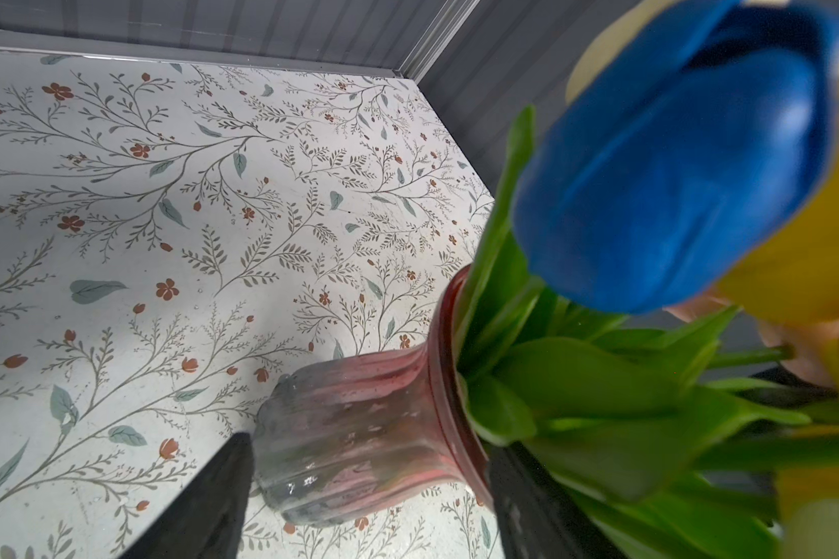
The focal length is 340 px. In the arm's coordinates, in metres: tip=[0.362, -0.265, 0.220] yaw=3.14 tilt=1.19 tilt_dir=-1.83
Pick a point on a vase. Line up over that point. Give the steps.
Vase: at (364, 433)
Where the gripper would land: (212, 495)
Error right in the picture ≈ 0.041 m
Error up in the picture ≈ 0.018 m
Picture right, in the arm's axes = (cos(yaw), sin(yaw)) = (cos(3.14), sin(3.14)) = (-1.000, 0.002)
Picture up, in the arm's axes = (-sin(yaw), cos(yaw)) = (-0.002, -1.000)
Move = error right × picture right + error up × picture up = 0.041 × (-1.000, 0.002) + 0.018 × (-0.002, -1.000) = (-0.041, -0.018) m
New position = tip + move = (0.362, -0.265) + (-0.041, -0.018) = (0.321, -0.283) m
Distance to move = √((-0.041)² + (-0.018)²) = 0.045 m
Lined up before the move (within 0.02 m)? 0.045 ≥ 0.02, so no
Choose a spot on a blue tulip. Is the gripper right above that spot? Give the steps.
Blue tulip: at (686, 154)
Where the gripper would land: (212, 495)
Error right in the picture ≈ -0.009 m (measured in the arm's xy plane; from this camera angle, the point appears right of the landing spot)
Error up in the picture ≈ 0.017 m
Picture right, in the arm's axes = (cos(yaw), sin(yaw)) = (cos(3.14), sin(3.14)) = (-1.000, 0.002)
Picture up, in the arm's axes = (-sin(yaw), cos(yaw)) = (-0.002, -1.000)
Move = error right × picture right + error up × picture up = -0.009 × (-1.000, 0.002) + 0.017 × (-0.002, -1.000) = (0.009, -0.017) m
New position = tip + move = (0.362, -0.265) + (0.009, -0.017) = (0.371, -0.282) m
Distance to move = √(0.009² + (-0.017)²) = 0.019 m
Lined up (within 0.02 m)? 0.019 < 0.02, so yes
